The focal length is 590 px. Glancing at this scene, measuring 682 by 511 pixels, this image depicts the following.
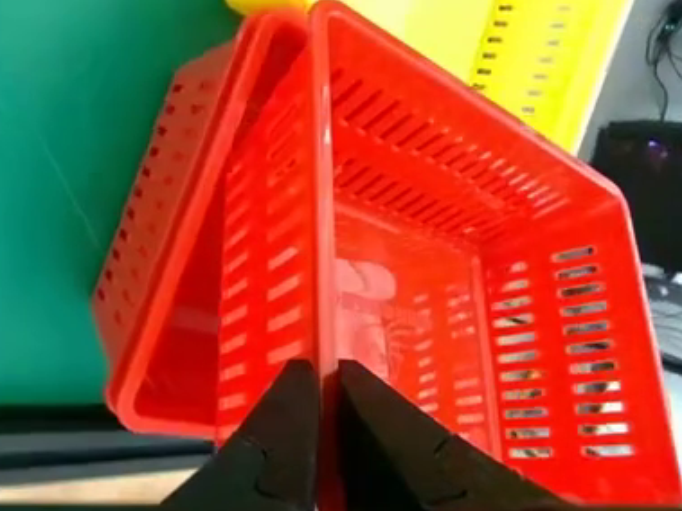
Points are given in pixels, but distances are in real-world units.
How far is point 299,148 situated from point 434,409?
12.4cm

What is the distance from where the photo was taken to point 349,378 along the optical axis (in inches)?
3.73

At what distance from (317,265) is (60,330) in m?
0.118

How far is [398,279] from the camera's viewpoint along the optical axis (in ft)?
0.715

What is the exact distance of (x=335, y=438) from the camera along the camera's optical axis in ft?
0.299

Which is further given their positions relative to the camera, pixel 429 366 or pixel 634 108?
pixel 634 108

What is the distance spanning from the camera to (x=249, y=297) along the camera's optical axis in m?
0.132

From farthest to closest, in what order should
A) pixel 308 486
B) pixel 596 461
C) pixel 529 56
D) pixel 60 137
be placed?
pixel 529 56
pixel 596 461
pixel 60 137
pixel 308 486

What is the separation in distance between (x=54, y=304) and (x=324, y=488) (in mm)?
129

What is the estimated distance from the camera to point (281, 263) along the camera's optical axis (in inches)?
4.78

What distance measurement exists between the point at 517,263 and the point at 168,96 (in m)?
0.146

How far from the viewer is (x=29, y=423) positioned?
177 mm

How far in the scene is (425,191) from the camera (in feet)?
0.689

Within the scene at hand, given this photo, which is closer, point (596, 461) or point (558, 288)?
point (596, 461)

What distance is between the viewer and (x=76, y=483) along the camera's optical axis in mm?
187

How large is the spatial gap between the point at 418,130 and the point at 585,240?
0.285 feet

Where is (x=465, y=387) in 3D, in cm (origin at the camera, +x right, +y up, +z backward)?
(4.5, -5.0, -22.5)

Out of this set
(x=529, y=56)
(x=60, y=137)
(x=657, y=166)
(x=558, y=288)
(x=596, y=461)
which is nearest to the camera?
(x=60, y=137)

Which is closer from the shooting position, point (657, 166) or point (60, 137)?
point (60, 137)

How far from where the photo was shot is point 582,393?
214 mm

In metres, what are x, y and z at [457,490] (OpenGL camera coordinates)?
(0.012, -0.024, -0.061)

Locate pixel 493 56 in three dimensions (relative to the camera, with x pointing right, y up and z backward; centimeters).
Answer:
(6.4, 8.5, -26.6)

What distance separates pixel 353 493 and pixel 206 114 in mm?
100
